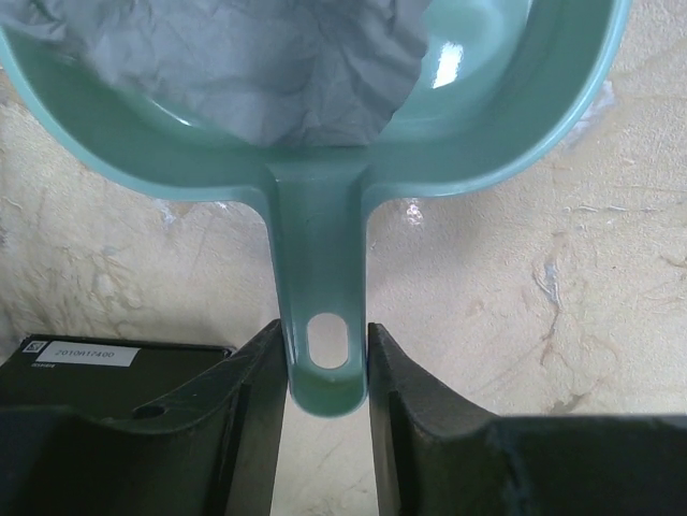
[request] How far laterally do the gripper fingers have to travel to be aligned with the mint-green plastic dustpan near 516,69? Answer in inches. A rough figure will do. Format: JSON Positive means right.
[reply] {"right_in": 2}
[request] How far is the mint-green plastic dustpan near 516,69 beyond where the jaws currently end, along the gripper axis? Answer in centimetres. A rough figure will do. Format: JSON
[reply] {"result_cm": 4}
